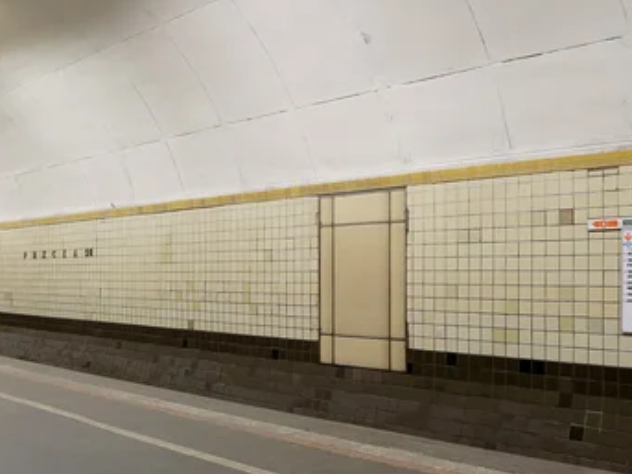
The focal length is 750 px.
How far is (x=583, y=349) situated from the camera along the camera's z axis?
5444 mm

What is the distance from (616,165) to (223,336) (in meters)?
4.45

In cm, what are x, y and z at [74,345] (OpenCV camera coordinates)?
(-347, 156, 1043)

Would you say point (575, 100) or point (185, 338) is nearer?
point (575, 100)

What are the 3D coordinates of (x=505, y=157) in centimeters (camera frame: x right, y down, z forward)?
(144, -60, 590)

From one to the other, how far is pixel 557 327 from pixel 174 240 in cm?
479

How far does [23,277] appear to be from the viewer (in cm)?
1171

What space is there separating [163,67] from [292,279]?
2.63m

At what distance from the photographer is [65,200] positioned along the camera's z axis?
35.1ft

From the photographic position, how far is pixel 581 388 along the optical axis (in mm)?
5440

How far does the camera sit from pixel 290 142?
7.41m

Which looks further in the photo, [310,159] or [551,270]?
[310,159]

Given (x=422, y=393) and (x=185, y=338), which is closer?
(x=422, y=393)

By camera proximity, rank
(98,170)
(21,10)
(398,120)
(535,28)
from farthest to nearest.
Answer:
1. (98,170)
2. (21,10)
3. (398,120)
4. (535,28)

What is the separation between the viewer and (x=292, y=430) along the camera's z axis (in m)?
6.24

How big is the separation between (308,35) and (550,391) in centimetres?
353

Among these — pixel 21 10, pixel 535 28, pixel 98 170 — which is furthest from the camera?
pixel 98 170

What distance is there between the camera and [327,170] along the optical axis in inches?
283

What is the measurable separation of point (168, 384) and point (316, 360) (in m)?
2.29

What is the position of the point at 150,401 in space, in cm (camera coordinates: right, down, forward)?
(-169, 167, 744)

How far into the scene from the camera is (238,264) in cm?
802

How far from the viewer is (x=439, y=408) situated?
6.14 metres

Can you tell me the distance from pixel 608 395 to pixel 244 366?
377 cm
